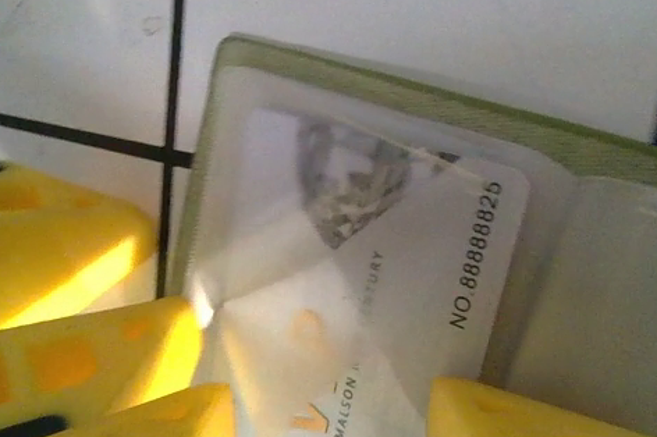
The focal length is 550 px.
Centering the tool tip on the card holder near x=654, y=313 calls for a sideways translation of 4.5 cm to the right.
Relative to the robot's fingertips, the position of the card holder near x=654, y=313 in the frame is higher.
